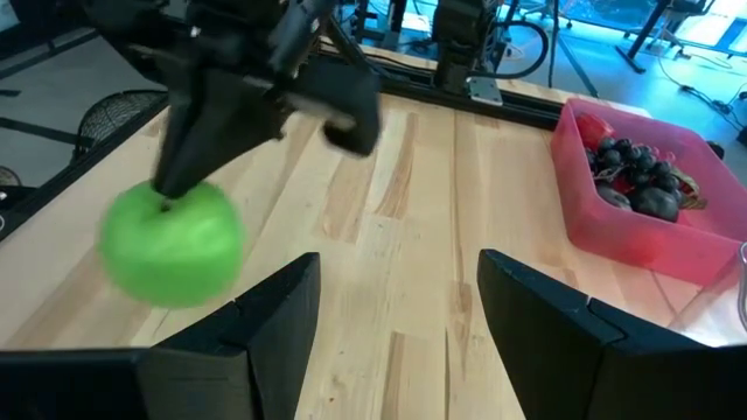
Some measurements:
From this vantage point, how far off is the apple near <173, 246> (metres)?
0.203

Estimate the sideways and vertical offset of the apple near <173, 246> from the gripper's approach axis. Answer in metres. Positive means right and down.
-0.117, 0.035

